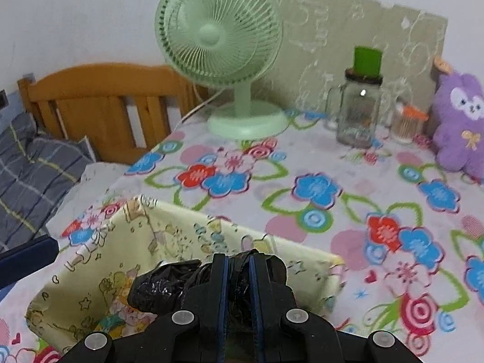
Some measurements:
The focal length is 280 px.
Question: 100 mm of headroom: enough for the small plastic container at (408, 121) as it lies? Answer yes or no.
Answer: yes

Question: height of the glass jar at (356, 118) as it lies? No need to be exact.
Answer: 128 mm

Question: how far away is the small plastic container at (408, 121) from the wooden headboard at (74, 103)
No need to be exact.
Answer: 1028 mm

